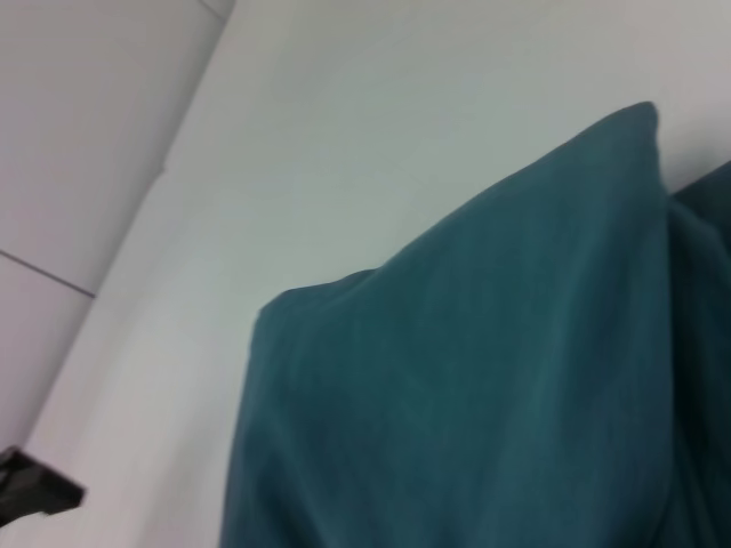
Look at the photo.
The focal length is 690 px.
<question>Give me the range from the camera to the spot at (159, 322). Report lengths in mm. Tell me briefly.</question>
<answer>The scene depth at the spot at (159, 322) is 587 millimeters.</answer>
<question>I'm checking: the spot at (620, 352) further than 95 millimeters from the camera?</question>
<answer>Yes.</answer>
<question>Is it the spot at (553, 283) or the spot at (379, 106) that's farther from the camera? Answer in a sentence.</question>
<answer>In terms of distance to the camera, between the spot at (553, 283) and the spot at (379, 106) the larger belongs to the spot at (379, 106).</answer>
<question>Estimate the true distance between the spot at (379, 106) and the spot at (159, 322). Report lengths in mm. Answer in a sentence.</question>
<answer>The vector from the spot at (379, 106) to the spot at (159, 322) has a length of 266 millimeters.</answer>
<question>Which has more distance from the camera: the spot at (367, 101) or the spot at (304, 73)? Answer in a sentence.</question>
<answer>Between the spot at (304, 73) and the spot at (367, 101), the one lying at greater depth is the spot at (304, 73).</answer>
